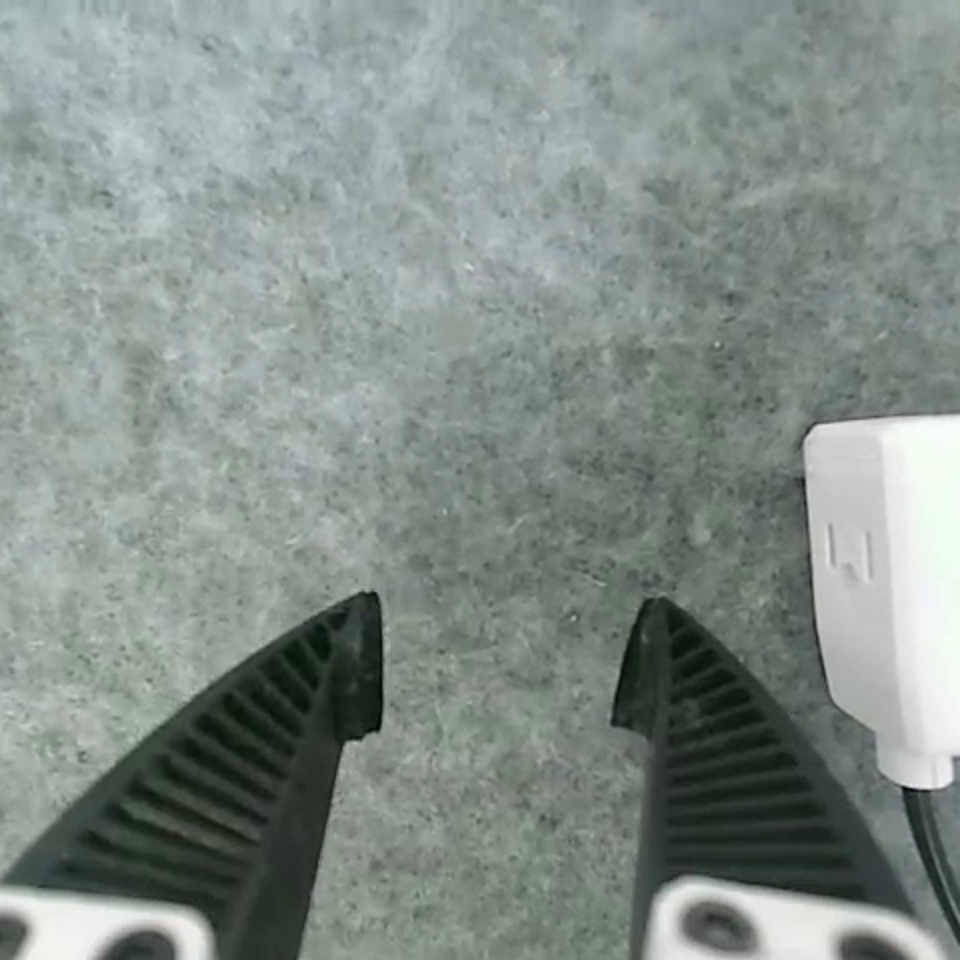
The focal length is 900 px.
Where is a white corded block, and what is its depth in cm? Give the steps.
Location: (917, 591)
Opposite edges: (940, 417), (940, 789)
Size in pixels = 789 - 417 = 372 px
Physical size ≈ 5.7 cm
Distance from the camera = focal length × physical size / size in pixels = 900 × 5.7 / 372 = 13.8 cm
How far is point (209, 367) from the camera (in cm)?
15.4
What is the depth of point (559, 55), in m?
0.15
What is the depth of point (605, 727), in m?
0.16
